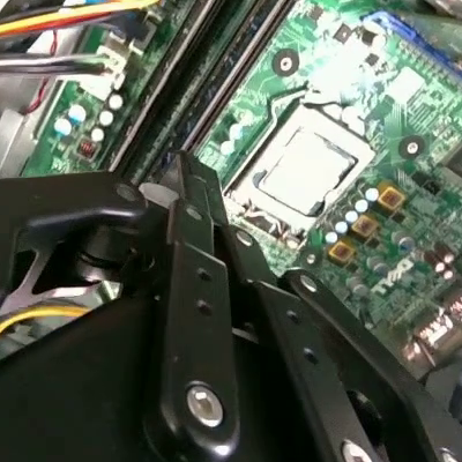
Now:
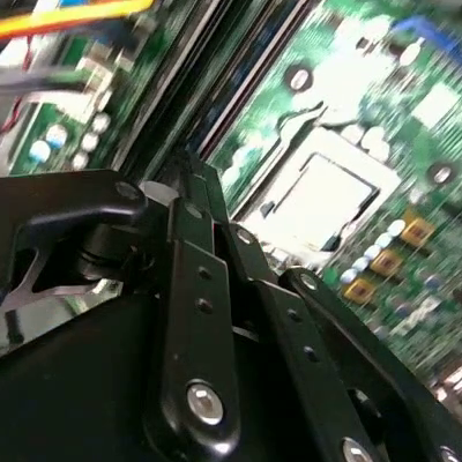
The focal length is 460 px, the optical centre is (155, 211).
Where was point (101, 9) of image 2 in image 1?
[116, 4]
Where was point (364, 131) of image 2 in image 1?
[343, 108]
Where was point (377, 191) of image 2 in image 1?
[355, 162]
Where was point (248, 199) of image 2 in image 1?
[242, 169]
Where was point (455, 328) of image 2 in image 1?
[428, 287]
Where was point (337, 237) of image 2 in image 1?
[321, 203]
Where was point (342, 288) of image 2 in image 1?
[326, 248]
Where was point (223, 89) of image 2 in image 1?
[220, 71]
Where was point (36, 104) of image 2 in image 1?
[60, 83]
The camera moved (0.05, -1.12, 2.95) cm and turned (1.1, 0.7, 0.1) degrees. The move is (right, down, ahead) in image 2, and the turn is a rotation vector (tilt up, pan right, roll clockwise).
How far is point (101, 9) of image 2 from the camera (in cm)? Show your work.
Match in image 1: (116, 4)
Lens distortion: small
Without the rotation = (116, 4) rotated by (-1.1, -0.7, -0.1) degrees = (110, 14)
Shift in x = 110 − 101 = 9 px, too small to triangulate
Depth ≈ 12.6 cm
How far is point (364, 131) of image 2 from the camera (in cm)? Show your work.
Match in image 1: (343, 108)
Lens distortion: small
Without the rotation = (343, 108) rotated by (-1.1, -0.7, -0.1) degrees = (336, 117)
Shift in x = 336 − 364 = -28 px
Pixels from centre = 336 − 155 = 181 px
Depth = (focal length × move right − pixels from centre × move ahead) ÷ shift = (460 × 0.05 − 181 × 2.95) ÷ (-28) = (23 − 533.95) ÷ (-28) = -510.95 ÷ (-28) = 18.2 cm
